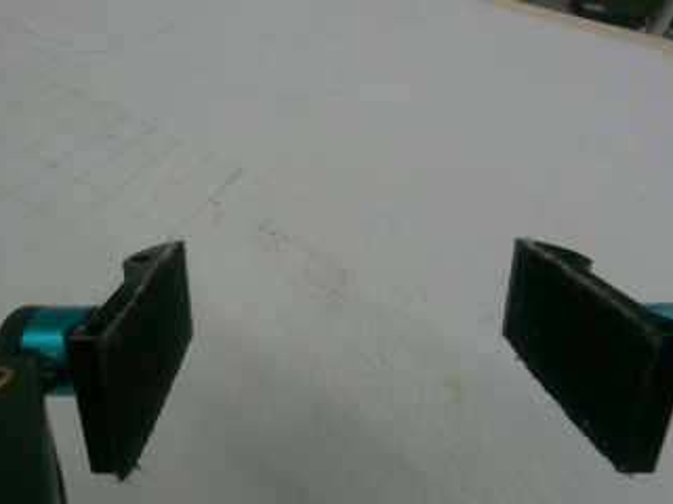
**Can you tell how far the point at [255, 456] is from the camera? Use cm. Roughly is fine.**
About 14 centimetres.

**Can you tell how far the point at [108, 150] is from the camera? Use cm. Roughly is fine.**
About 22 centimetres.

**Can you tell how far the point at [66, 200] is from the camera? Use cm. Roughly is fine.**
About 19 centimetres.

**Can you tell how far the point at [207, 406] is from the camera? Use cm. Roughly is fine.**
About 14 centimetres.

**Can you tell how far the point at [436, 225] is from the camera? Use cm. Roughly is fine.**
About 21 centimetres.

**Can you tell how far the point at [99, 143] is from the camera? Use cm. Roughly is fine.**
About 22 centimetres.

